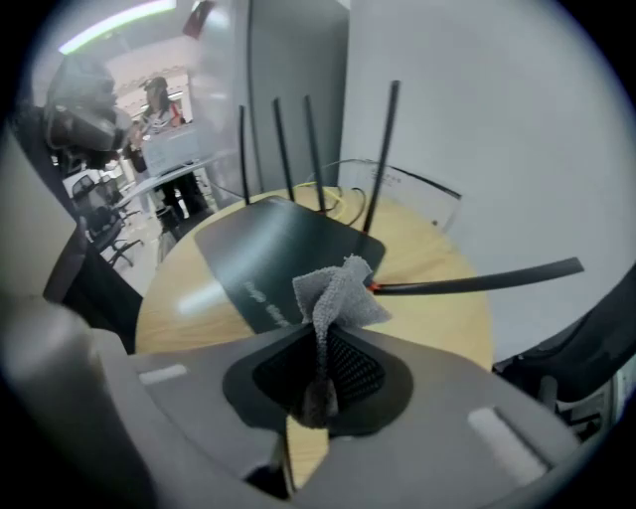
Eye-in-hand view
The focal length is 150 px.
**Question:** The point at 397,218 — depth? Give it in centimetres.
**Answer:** 32.6 cm

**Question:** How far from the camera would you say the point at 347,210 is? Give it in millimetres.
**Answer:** 341 mm

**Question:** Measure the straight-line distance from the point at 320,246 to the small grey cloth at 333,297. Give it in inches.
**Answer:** 3.5 in

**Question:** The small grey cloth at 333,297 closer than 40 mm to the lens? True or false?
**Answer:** false

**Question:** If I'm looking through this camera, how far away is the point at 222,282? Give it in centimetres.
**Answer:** 14.1 cm

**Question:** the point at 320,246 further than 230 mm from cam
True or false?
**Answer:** false

